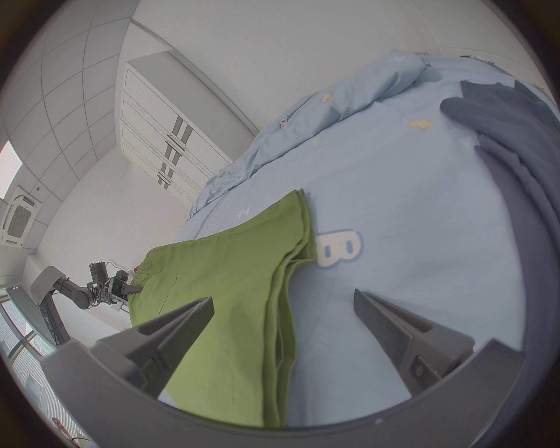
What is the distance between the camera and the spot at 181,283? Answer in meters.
Around 0.237 m.

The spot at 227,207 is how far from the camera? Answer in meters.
Around 0.457 m.

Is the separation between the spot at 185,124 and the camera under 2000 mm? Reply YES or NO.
YES.

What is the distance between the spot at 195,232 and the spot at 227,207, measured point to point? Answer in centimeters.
Around 22.0 cm.

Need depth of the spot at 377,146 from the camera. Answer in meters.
Around 0.159 m.

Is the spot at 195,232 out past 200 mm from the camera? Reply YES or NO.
YES.

